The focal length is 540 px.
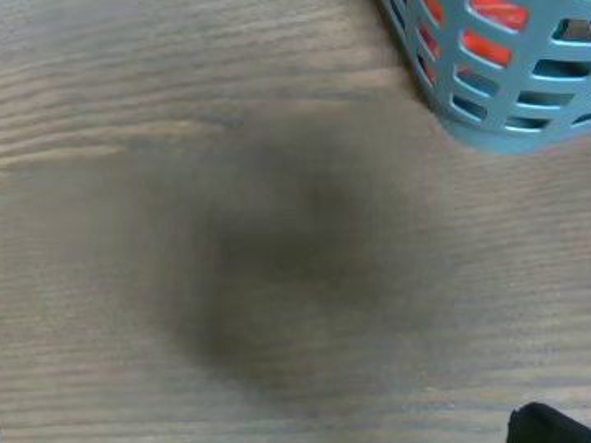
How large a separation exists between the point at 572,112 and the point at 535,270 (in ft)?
0.251

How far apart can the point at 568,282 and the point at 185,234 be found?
195mm

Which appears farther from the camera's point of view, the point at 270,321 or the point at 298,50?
the point at 298,50

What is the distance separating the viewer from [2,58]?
35.0cm

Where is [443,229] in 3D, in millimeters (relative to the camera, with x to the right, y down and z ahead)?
(75, 4, 281)

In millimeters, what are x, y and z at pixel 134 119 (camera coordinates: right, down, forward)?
(-99, -62, 322)

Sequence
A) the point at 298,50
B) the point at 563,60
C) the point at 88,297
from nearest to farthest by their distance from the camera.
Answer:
the point at 563,60
the point at 88,297
the point at 298,50

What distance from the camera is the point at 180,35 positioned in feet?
1.119

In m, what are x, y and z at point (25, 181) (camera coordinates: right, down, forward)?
(-0.166, -0.024, 0.314)

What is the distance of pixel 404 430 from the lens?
0.819ft

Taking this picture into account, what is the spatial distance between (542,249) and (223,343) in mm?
165

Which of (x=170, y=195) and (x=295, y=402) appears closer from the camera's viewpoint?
(x=295, y=402)

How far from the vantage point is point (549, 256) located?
273 millimetres

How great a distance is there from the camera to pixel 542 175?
287mm

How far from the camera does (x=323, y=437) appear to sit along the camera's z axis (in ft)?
0.824

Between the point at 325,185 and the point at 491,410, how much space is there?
0.137 metres

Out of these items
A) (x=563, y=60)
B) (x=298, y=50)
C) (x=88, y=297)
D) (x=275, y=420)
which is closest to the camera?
(x=563, y=60)

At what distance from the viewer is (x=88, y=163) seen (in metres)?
0.315

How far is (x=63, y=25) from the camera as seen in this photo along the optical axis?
355mm

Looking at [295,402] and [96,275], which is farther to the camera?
[96,275]

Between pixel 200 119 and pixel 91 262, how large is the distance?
0.105m

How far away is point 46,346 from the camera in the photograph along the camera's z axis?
0.277 meters

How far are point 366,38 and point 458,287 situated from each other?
15.7 centimetres
